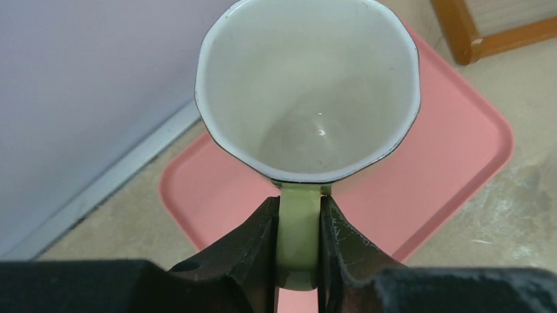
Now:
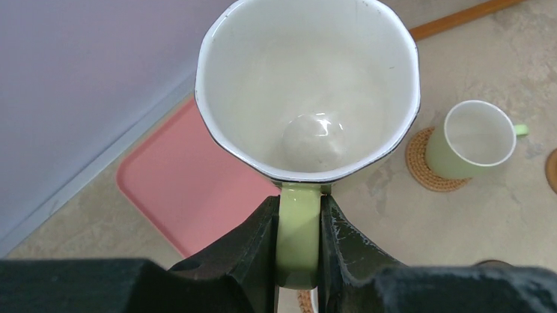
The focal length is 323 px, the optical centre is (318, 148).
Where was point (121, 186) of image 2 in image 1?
[166, 199]
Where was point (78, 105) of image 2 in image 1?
[110, 86]
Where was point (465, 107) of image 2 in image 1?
out of view
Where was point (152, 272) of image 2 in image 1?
on the gripper
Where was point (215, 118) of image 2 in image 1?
moved
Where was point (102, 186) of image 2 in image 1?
[142, 193]
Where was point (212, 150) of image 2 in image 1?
hidden
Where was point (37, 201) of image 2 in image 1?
[59, 201]
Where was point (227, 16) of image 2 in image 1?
moved
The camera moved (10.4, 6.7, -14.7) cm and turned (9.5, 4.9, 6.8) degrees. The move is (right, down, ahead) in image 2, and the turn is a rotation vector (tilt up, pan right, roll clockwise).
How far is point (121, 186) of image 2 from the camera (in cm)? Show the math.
Match in image 1: (166, 199)
Lens distortion: small
Corrected for the turn = (166, 199) rotated by (-9.5, -4.9, -6.8) degrees = (134, 281)
Parallax in y = 281 - 186 = 95 px
Pixels from centre = 281 - 148 = 133 px
Depth = (focal length × move down - pixels from centre × move ahead) / parallax = (323 × 6.7 - 133 × (-14.7)) / 95 = (2164.1 - (-1955.1)) / 95 = 4119.2 / 95 = 43.4 cm
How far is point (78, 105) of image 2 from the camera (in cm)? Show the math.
Match in image 1: (110, 86)
Lens distortion: small
Corrected for the turn = (110, 86) rotated by (-9.5, -4.9, -6.8) degrees = (68, 166)
Parallax in y = 166 - 105 = 61 px
Pixels from centre = 166 - 148 = 18 px
Depth = (focal length × move down - pixels from centre × move ahead) / parallax = (323 × 6.7 - 18 × (-14.7)) / 61 = (2164.1 - (-264.6)) / 61 = 2428.7 / 61 = 39.8 cm
